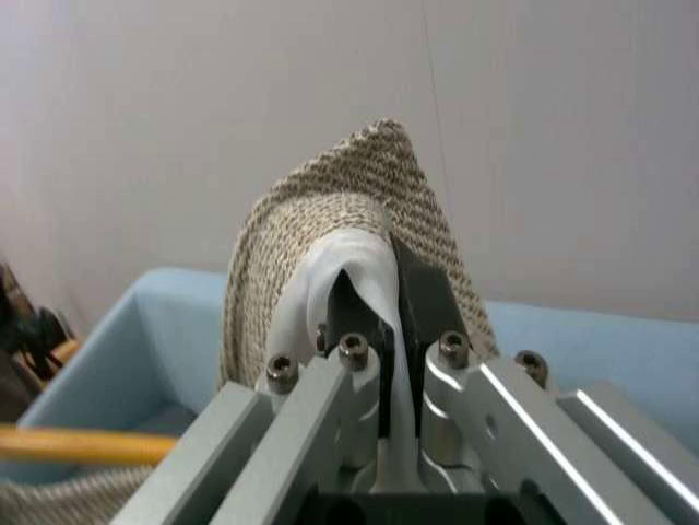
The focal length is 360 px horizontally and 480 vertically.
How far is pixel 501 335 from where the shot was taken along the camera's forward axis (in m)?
0.53

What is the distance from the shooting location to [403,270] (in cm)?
12.0

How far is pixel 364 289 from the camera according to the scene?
0.376ft

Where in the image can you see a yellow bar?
[78, 446]

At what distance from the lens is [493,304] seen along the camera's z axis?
22.98 inches

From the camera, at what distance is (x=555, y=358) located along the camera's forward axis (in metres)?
0.47

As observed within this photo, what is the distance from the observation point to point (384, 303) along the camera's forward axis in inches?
4.41
